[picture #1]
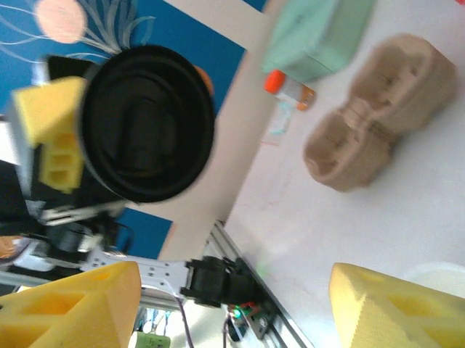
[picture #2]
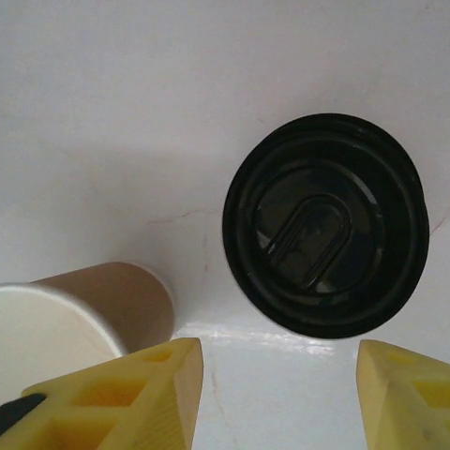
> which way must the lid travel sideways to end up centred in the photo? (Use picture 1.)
right
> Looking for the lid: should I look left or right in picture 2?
right
